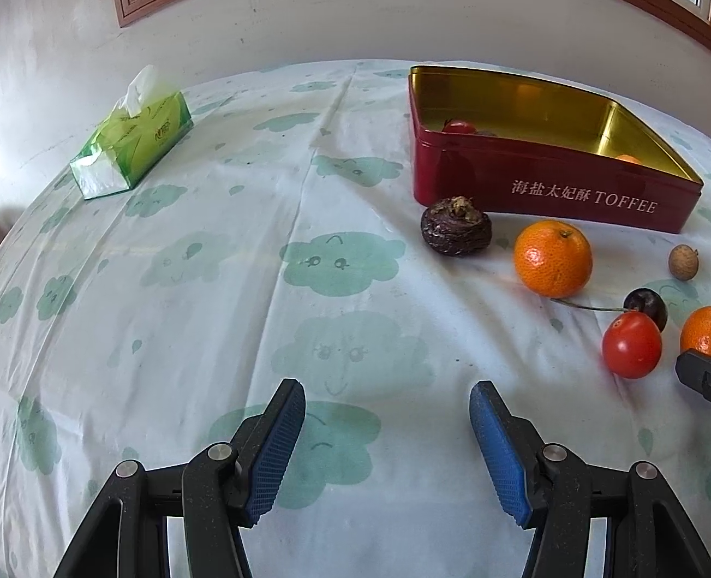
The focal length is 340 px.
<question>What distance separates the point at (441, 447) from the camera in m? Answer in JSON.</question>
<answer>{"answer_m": 0.115}</answer>
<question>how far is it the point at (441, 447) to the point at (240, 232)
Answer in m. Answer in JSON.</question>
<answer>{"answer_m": 0.168}</answer>
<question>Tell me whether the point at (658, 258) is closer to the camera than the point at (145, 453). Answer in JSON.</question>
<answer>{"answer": false}</answer>
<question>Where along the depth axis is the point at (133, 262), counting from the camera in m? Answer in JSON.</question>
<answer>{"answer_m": 0.201}</answer>
